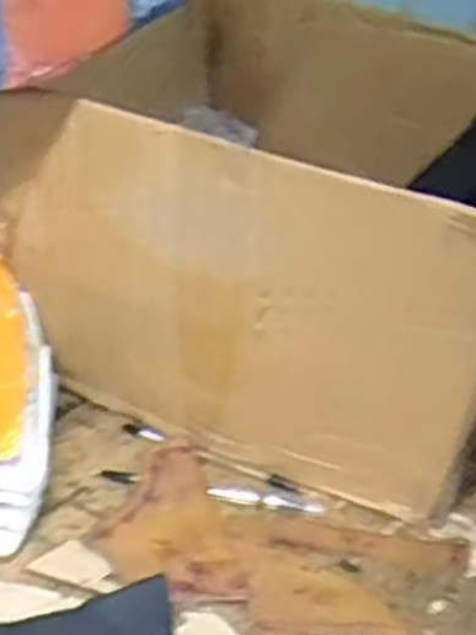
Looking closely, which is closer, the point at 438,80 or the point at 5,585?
the point at 5,585

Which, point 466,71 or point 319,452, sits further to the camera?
point 466,71

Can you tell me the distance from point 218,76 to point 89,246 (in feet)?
1.15

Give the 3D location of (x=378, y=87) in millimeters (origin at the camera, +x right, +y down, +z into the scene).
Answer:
(124, -203, 820)

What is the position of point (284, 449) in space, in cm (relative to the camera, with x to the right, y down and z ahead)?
(3.2, 9.0, 62.9)

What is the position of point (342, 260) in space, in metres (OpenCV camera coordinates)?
(0.060, -0.033, 0.533)

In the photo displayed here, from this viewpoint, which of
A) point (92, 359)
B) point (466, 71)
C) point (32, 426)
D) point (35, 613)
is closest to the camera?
point (35, 613)

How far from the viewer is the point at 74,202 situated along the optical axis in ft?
1.96

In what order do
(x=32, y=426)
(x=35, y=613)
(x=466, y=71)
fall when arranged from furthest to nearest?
(x=466, y=71) > (x=32, y=426) > (x=35, y=613)

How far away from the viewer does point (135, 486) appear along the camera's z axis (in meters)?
0.61

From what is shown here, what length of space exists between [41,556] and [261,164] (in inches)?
10.50

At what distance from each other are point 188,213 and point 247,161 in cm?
5.9

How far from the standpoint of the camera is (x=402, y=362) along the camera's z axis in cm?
55.8

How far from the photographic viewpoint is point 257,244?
55.5 centimetres

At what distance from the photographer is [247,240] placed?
55.7 centimetres

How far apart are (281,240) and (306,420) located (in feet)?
0.44

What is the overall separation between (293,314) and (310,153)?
0.36 meters

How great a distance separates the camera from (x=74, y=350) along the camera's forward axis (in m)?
0.66

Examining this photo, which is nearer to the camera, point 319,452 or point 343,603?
point 343,603

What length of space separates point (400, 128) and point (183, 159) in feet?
1.16

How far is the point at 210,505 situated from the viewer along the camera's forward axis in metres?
0.60

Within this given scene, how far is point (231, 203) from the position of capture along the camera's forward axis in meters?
0.55

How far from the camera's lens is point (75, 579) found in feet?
1.78
